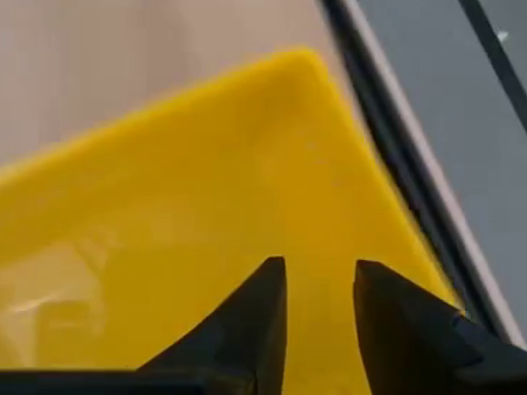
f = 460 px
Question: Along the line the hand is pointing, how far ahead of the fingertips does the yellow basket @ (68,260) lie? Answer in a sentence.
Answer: Along the tool axis, the yellow basket sits beyond the tool tip by 6.4 centimeters.

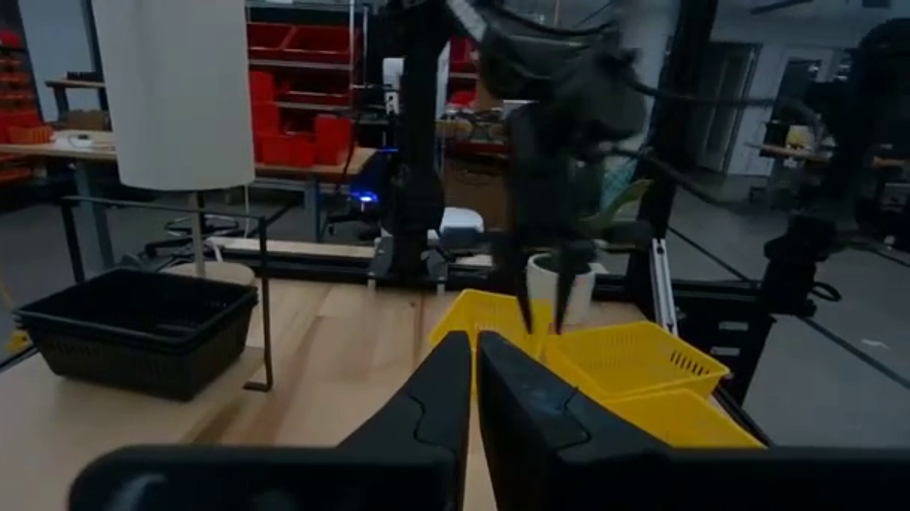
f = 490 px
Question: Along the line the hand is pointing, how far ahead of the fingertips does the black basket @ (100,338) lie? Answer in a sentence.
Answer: Along the tool axis, the black basket sits beyond the tool tip by 23.4 centimeters.

